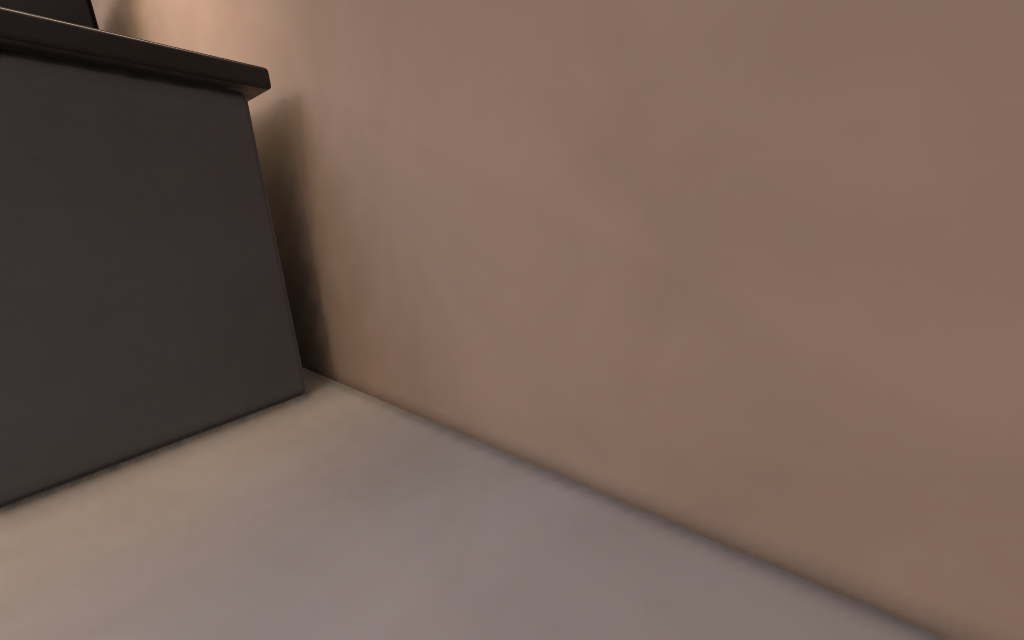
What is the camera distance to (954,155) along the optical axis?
14.59 inches

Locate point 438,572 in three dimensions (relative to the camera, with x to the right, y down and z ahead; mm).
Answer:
(-110, 379, 583)

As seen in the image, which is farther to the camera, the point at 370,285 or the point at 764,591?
the point at 370,285

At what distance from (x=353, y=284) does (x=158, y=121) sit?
53.6 cm

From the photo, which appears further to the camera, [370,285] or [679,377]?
[370,285]

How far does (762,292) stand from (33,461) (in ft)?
4.456

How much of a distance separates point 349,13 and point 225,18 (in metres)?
0.674

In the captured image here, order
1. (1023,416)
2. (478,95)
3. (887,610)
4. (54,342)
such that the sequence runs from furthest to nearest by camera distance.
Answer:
(54,342) → (478,95) → (887,610) → (1023,416)

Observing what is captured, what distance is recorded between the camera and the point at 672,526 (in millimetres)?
645

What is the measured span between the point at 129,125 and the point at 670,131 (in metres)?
1.093

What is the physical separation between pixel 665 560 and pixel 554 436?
26.9cm

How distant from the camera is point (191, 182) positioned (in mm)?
928

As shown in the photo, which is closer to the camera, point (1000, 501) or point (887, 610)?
point (1000, 501)

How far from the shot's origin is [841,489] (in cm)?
49.1

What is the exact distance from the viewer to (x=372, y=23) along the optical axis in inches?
31.69

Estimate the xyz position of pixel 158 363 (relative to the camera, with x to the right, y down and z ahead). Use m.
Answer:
(-0.838, 0.103, 0.922)

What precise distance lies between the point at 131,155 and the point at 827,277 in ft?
4.236

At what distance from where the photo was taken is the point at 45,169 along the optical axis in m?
0.754

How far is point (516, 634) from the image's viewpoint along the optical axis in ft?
1.613

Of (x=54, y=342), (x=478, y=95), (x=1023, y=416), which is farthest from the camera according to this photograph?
(x=54, y=342)

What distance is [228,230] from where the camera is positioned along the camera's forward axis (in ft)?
3.274

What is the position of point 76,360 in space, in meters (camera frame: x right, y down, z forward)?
(-0.915, 0.085, 0.817)

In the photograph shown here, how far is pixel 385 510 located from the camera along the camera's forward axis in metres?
0.713
